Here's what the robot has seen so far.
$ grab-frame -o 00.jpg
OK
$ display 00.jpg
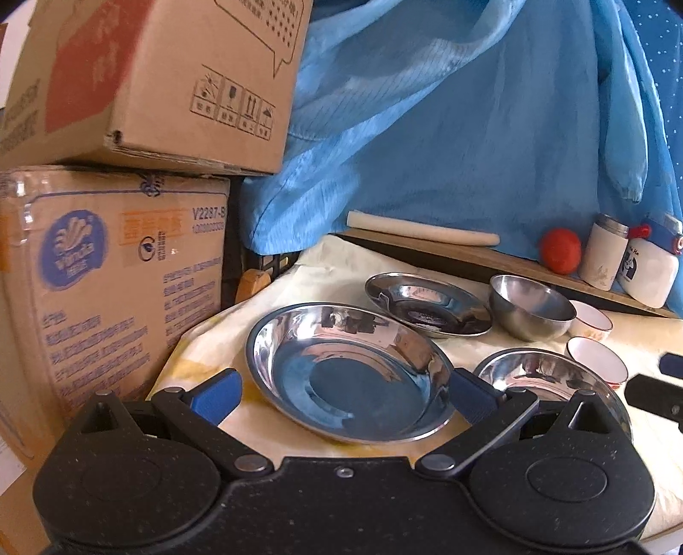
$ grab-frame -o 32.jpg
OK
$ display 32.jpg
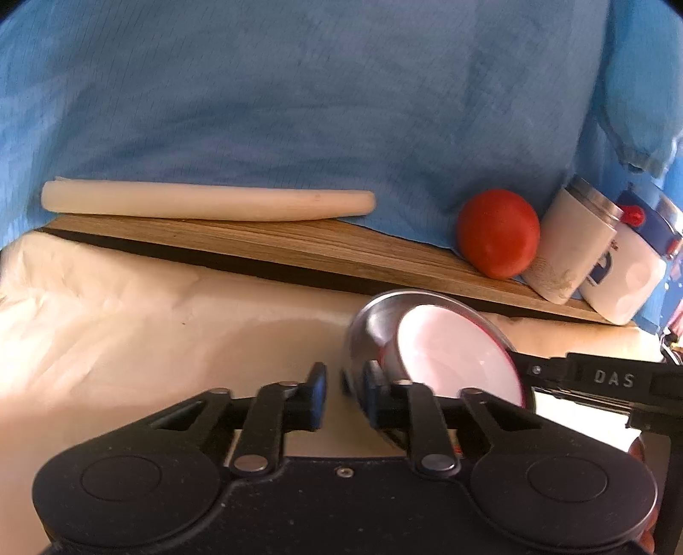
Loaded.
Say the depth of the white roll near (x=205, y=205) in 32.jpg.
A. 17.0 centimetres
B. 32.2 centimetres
A. 17.0 centimetres
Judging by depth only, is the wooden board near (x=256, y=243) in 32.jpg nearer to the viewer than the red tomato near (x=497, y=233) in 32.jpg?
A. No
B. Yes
B. Yes
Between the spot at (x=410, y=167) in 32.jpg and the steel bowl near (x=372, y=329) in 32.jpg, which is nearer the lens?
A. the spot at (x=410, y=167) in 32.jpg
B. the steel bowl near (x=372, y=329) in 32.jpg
B. the steel bowl near (x=372, y=329) in 32.jpg
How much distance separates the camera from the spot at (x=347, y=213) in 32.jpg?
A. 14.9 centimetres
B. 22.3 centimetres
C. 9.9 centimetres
B. 22.3 centimetres
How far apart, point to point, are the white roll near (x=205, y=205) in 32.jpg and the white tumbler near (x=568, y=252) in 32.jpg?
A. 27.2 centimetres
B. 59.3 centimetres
A. 27.2 centimetres
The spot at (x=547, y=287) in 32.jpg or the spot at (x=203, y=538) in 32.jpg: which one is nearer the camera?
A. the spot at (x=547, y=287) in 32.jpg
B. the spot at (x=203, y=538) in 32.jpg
B. the spot at (x=203, y=538) in 32.jpg
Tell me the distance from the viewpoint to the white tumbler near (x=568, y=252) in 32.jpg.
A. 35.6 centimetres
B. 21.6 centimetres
B. 21.6 centimetres
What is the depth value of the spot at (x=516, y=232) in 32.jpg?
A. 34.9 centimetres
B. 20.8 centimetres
B. 20.8 centimetres
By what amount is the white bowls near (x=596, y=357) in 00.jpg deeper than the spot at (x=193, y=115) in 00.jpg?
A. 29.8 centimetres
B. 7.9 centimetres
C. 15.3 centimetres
C. 15.3 centimetres
